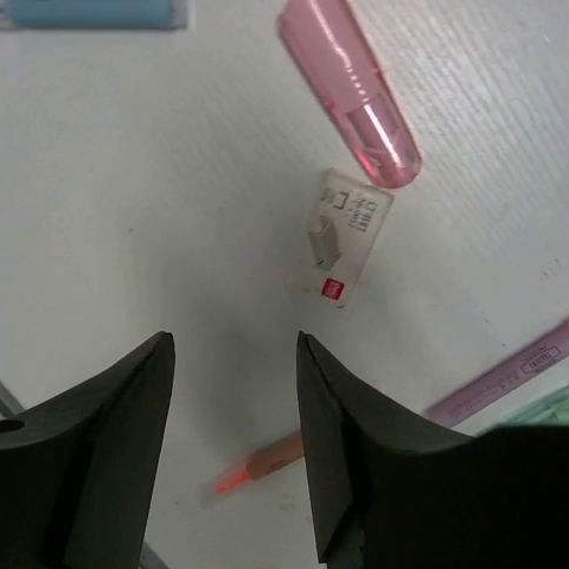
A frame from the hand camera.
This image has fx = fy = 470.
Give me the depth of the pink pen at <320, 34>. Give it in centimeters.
approximately 18.1 centimetres
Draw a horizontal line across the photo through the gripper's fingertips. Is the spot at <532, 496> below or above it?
below
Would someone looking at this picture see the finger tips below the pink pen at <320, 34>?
yes
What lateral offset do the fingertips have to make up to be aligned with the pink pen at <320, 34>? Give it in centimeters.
3.2 centimetres to the right
